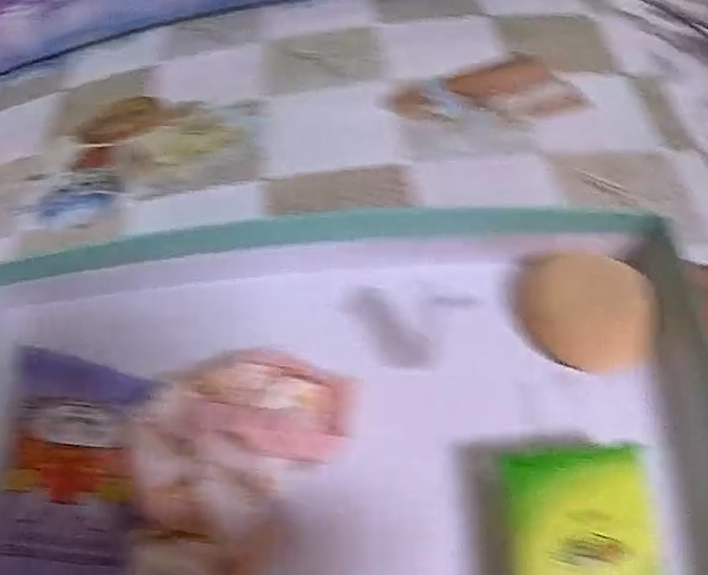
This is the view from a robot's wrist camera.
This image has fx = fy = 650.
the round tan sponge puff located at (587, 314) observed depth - 22 centimetres.
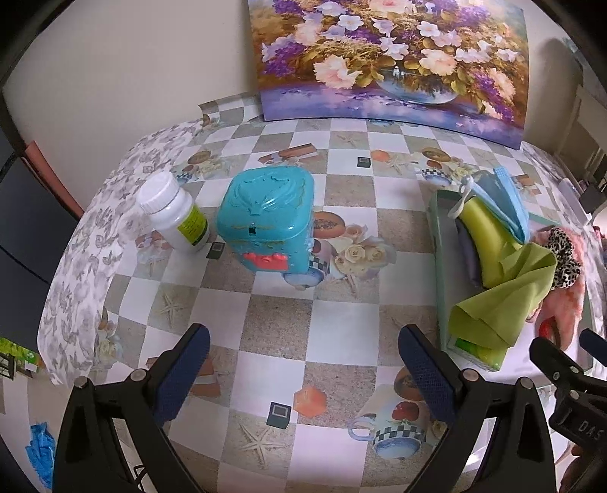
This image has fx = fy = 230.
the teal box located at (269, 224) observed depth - 17 centimetres.
